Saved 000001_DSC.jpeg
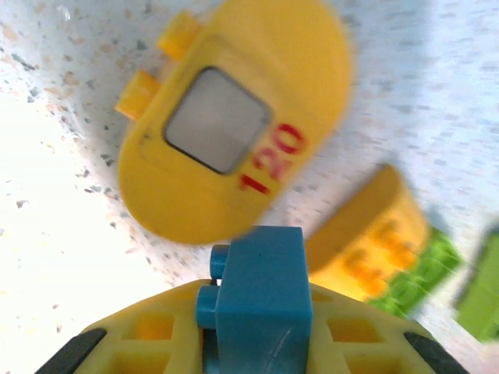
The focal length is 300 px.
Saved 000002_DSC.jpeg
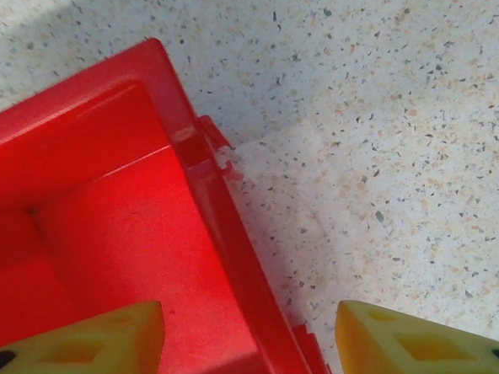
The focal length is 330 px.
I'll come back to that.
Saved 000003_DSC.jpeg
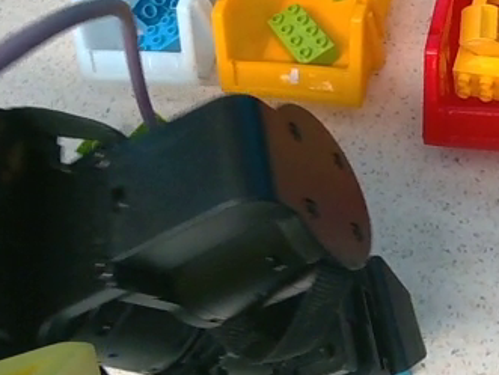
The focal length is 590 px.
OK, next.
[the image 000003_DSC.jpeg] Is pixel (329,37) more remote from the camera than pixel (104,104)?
No
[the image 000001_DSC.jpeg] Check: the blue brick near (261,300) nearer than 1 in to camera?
No
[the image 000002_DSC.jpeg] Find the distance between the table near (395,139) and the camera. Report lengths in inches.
~6.5 in
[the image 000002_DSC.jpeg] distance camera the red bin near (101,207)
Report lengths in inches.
~6.7 in
